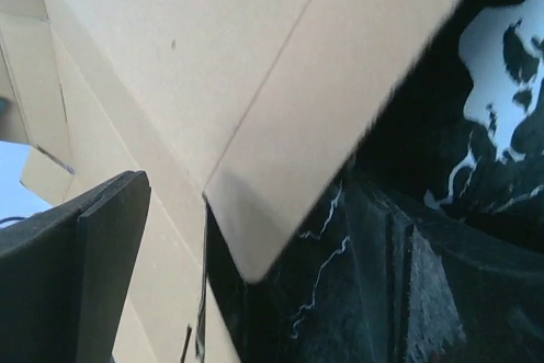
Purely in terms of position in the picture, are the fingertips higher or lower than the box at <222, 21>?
lower
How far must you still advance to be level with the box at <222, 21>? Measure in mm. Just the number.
67
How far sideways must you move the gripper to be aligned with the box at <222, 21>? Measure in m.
left by 0.010
